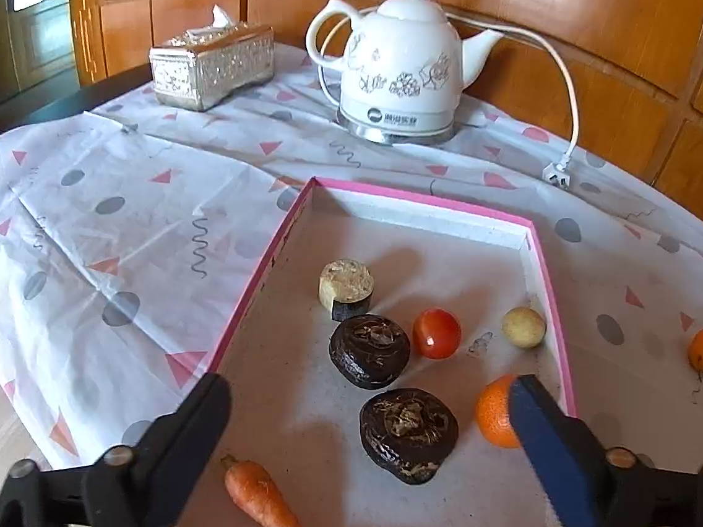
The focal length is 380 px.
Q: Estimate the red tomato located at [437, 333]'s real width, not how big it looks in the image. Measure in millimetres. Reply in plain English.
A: The width across the red tomato located at [437, 333] works out to 28 millimetres.
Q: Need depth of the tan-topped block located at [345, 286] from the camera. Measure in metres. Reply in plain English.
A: The tan-topped block located at [345, 286] is at a depth of 0.221 metres.
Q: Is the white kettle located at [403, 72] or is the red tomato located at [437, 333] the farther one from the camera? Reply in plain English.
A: Of the white kettle located at [403, 72] and the red tomato located at [437, 333], the one farther from the camera is the white kettle.
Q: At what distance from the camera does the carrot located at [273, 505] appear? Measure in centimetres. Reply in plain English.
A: The carrot located at [273, 505] is at a depth of 13.5 centimetres.
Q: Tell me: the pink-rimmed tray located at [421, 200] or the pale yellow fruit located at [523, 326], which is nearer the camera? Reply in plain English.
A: Between the pink-rimmed tray located at [421, 200] and the pale yellow fruit located at [523, 326], the one more in the foreground is the pale yellow fruit.
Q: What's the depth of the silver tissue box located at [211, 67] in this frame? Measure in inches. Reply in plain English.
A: Looking through the camera, the silver tissue box located at [211, 67] is about 16.8 inches away.
